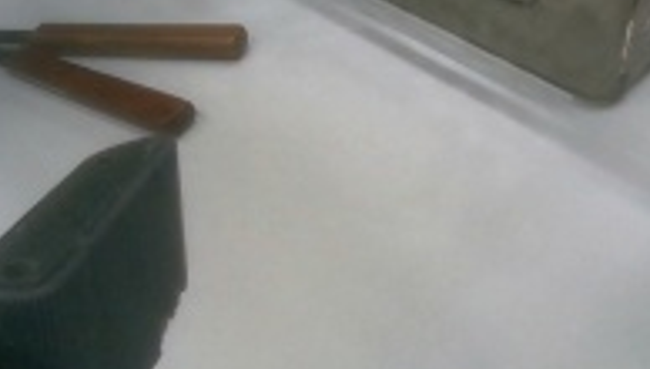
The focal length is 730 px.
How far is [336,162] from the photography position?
0.864 ft

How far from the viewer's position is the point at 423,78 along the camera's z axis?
290 mm

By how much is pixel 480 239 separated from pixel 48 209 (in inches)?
6.78

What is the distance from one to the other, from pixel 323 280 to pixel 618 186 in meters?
0.102

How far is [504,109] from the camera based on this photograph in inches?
10.69

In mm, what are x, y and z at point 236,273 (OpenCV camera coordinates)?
(-27, 28, 235)

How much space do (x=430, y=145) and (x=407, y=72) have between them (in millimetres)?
45

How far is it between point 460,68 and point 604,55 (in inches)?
2.41

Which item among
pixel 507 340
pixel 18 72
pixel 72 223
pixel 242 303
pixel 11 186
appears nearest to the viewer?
pixel 72 223

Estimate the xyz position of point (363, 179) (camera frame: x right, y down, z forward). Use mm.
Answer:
(14, -2, 256)

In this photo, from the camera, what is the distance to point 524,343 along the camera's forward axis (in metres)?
0.205

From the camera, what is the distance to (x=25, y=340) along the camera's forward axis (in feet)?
0.217

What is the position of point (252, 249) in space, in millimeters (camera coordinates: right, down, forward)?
(-23, 21, 241)

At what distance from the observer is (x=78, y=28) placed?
32.8 cm

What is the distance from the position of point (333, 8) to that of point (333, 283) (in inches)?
6.02

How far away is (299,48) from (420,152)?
3.29 inches

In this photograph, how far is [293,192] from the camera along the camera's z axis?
256mm

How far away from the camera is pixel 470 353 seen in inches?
8.07

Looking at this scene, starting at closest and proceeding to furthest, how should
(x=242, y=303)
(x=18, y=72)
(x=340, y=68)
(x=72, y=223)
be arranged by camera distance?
1. (x=72, y=223)
2. (x=242, y=303)
3. (x=340, y=68)
4. (x=18, y=72)

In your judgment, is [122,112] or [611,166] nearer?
[611,166]

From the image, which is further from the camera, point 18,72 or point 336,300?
point 18,72

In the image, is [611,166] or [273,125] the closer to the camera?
[611,166]

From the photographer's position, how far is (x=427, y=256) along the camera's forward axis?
0.753ft
